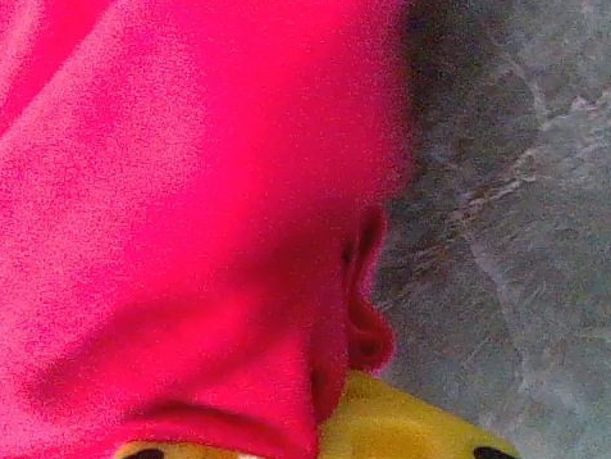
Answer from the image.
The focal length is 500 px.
In this picture, how far from the camera is the spot at [504, 213], in centimetres? About 11.2 centimeters
Camera distance of the spot at [516, 310], in centimetres? About 11.5 centimeters
Nearer to camera: the spot at [406, 207], or the spot at [589, 367]? The spot at [589, 367]
From this vantage point, how far off is the spot at [602, 51], in centimetres? About 8.9 centimeters
